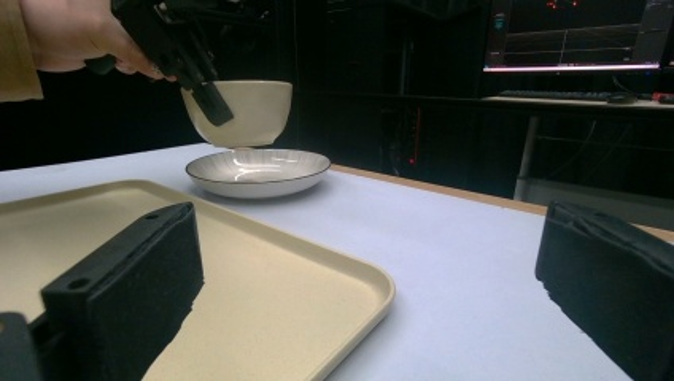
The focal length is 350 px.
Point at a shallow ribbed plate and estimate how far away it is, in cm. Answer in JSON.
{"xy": [259, 170], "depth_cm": 50.4}
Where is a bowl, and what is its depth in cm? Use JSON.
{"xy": [239, 111], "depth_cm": 34.8}
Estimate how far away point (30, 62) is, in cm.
28.9
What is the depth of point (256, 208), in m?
0.37
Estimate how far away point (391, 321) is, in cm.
20.6
